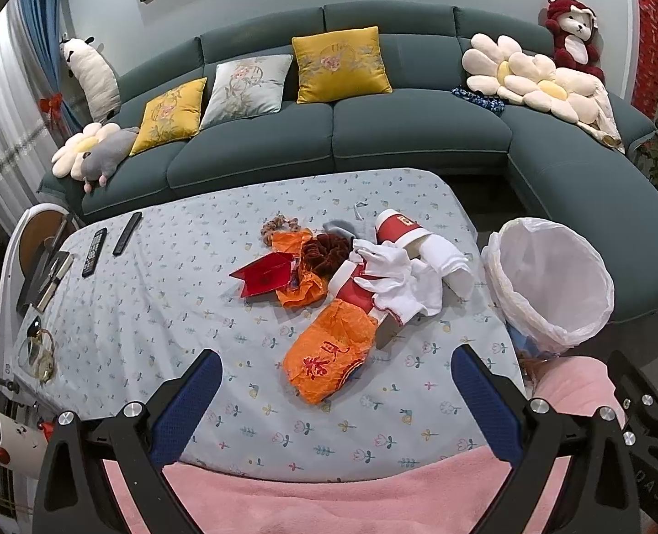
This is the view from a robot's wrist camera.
[request] Where in the image do you see the table, and how far from the camera (in inches)?
[reply] (x=160, y=317), 17.0 inches
